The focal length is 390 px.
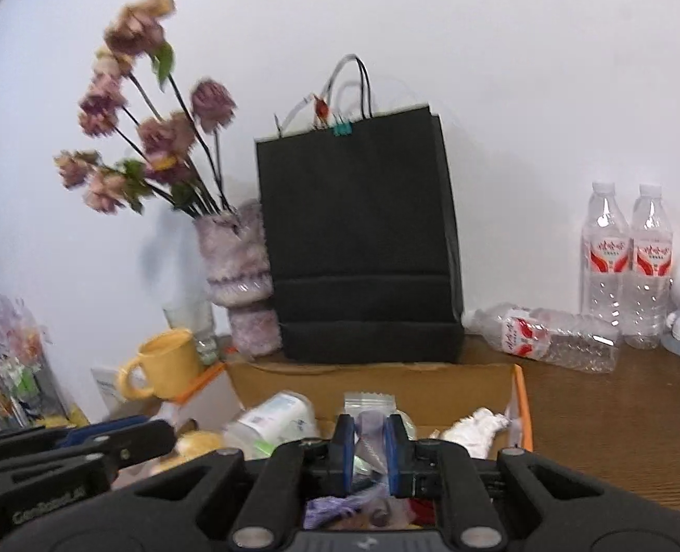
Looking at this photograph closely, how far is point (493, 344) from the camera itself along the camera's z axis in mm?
492

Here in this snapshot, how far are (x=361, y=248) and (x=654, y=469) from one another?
411mm

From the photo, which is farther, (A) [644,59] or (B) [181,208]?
(B) [181,208]

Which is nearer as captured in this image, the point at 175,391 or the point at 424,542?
the point at 424,542

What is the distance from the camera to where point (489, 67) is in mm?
451

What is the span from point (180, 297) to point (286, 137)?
0.490 m

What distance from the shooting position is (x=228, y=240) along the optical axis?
1.841 ft

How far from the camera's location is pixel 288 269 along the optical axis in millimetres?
534

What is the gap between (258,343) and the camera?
0.613 m

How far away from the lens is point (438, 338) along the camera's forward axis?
469 mm

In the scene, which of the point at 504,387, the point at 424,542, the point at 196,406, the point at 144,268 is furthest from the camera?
the point at 144,268

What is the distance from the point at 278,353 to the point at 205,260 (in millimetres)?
191

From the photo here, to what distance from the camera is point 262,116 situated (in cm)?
61.0

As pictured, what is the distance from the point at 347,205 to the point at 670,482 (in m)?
0.464

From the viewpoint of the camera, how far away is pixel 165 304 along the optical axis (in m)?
0.855

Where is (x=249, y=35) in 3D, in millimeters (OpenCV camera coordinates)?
(-163, -429, 574)

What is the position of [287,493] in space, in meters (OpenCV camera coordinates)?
(-0.011, 0.042, 0.067)
